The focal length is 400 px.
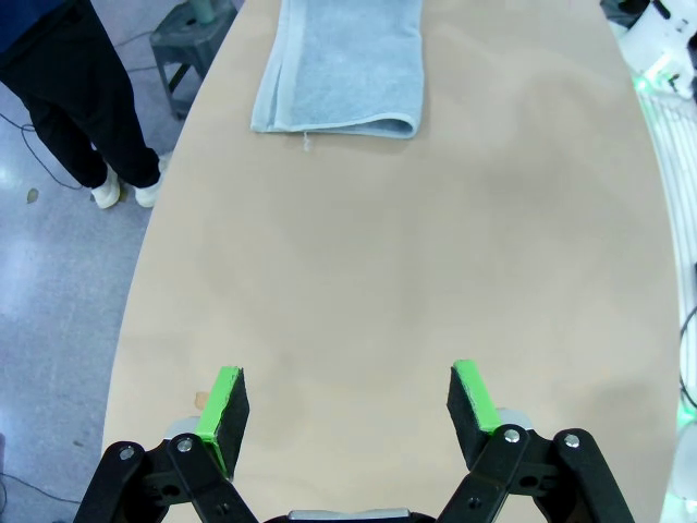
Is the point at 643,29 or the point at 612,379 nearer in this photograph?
the point at 612,379

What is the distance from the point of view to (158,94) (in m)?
1.521

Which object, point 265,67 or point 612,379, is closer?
point 612,379

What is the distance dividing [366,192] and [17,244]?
5.762ft

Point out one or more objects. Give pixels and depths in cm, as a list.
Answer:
- towel (349, 68): 42.8 cm

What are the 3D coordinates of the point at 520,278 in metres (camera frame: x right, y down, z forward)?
(0.165, 0.009, 0.354)

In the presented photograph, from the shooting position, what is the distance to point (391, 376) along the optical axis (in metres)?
0.329

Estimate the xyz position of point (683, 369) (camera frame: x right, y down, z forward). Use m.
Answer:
(0.528, 0.158, 0.443)

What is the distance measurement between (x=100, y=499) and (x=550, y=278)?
0.387 meters

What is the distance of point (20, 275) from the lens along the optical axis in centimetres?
127.9

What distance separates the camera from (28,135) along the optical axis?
4.898ft

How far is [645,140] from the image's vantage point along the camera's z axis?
1.340 feet

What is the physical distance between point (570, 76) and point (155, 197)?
4.377 ft

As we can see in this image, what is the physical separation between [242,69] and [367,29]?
0.556 feet

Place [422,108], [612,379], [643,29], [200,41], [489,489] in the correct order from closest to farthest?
[489,489] → [612,379] → [422,108] → [643,29] → [200,41]

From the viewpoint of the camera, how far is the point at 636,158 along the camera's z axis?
39.9cm

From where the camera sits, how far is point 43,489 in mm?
1030

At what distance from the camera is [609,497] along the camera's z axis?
2.51 inches
